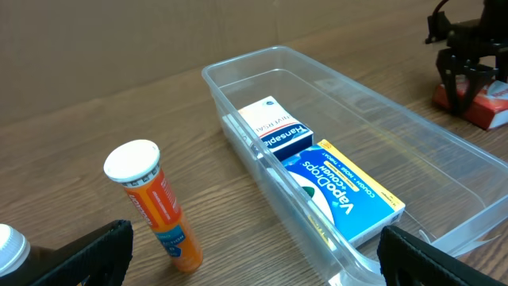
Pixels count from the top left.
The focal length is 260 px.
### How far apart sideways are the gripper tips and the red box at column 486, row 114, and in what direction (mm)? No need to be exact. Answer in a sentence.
The side offset from the fingertips to the red box works out to 296 mm to the right.

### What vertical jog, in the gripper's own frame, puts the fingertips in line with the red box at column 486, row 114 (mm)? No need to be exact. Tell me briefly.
Shift 38 mm down.

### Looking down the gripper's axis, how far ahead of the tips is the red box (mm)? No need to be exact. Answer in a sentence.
Along the gripper's pointing direction, the red box lies ahead of the fingertips by 240 mm.

